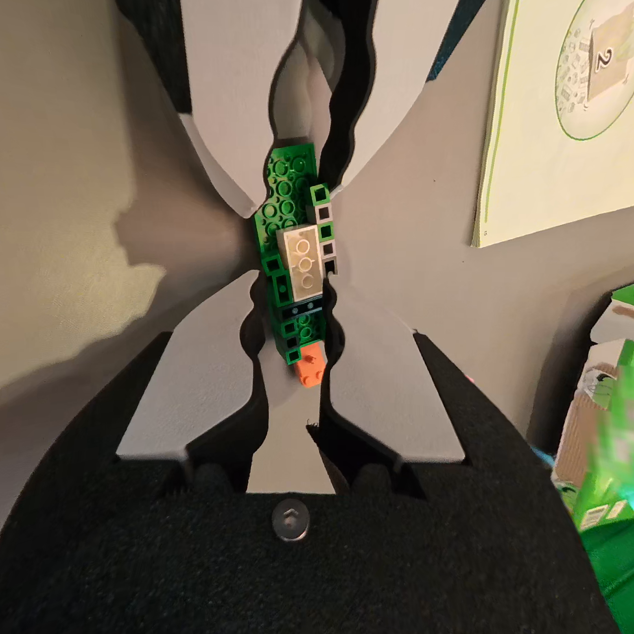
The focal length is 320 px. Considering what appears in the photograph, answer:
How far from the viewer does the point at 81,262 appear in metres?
0.120

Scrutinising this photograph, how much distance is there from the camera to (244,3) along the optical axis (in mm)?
61

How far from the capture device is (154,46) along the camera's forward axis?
61 millimetres

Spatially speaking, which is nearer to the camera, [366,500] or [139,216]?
[366,500]

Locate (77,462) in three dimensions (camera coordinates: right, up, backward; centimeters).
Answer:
(-4.6, -2.8, -5.9)

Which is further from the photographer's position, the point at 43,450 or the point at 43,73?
the point at 43,450

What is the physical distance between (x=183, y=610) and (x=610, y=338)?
374mm

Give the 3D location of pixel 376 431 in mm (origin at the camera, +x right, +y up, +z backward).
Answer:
(12, -24, -69)

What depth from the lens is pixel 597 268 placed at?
0.943 feet

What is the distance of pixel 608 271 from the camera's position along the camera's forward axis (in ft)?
0.979

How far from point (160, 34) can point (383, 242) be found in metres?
0.141

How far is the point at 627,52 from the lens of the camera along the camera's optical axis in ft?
0.652

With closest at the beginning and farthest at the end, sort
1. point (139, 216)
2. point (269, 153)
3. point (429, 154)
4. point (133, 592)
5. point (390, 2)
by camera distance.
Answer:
point (133, 592), point (390, 2), point (269, 153), point (139, 216), point (429, 154)

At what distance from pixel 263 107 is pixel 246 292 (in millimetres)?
56

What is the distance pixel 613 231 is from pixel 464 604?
33.8 centimetres

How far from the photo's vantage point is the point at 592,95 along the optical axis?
0.201m

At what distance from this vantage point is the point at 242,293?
0.109 m

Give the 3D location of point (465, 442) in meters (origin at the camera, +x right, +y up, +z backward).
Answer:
(0.030, -0.025, -0.069)

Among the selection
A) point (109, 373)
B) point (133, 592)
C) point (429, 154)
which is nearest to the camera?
point (133, 592)

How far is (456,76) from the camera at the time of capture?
0.159 metres

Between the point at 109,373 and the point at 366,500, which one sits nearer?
the point at 366,500

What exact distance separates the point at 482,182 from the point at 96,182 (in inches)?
7.88

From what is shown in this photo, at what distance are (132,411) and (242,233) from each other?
0.097m
